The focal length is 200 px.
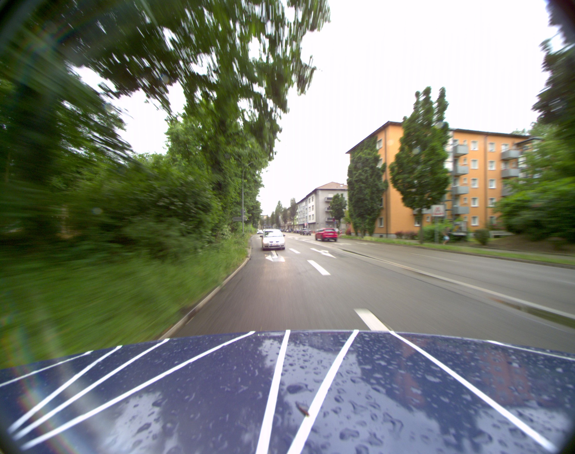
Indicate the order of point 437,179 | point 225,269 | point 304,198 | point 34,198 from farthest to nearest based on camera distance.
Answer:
point 304,198 > point 437,179 > point 225,269 > point 34,198

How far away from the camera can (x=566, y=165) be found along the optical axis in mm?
7367

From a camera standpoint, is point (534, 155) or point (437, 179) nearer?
point (437, 179)

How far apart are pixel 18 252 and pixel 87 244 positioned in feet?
3.89

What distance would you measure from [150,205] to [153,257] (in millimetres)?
2253

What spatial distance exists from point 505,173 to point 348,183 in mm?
25166

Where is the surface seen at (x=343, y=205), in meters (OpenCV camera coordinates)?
(9.43, -4.07, 34.42)

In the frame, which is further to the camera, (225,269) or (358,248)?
(358,248)

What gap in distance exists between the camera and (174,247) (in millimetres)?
5858

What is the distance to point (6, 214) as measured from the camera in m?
2.70

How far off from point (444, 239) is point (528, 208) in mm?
4559

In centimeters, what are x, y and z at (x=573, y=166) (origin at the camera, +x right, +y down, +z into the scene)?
(1125, -247, 797)

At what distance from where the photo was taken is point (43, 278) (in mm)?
3794

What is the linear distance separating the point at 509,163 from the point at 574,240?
30.0 metres

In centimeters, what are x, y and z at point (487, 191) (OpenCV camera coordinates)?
(2937, -562, 2990)

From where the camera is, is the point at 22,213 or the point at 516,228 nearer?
the point at 22,213

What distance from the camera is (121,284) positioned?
164 inches

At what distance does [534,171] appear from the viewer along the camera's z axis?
20059 mm

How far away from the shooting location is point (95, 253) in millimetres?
5018

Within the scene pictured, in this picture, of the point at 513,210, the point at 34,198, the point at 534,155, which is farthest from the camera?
the point at 534,155

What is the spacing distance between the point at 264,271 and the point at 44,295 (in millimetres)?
5673

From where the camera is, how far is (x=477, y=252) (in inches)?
449

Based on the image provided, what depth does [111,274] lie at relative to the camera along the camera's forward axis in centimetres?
479
